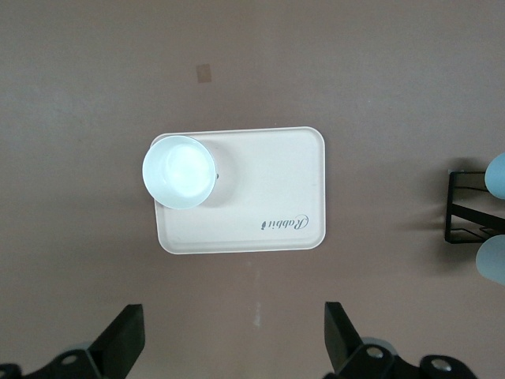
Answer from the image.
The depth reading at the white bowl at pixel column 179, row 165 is 531 mm.
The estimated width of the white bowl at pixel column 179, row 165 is 115 mm.
